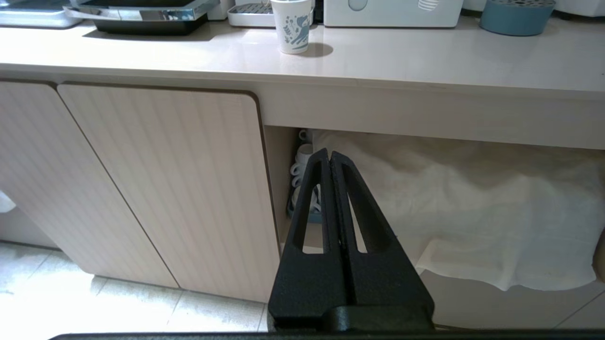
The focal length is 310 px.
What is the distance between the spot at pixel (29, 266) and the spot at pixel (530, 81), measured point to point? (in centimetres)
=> Roughly 178.3 cm.
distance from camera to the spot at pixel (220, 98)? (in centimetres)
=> Roughly 54.3 cm.
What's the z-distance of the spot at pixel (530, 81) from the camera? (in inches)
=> Roughly 18.2 in.
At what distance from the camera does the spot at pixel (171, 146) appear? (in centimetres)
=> Roughly 64.3 cm.
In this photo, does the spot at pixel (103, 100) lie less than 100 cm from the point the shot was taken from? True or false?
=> True.
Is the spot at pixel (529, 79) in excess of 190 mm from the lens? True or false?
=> True.
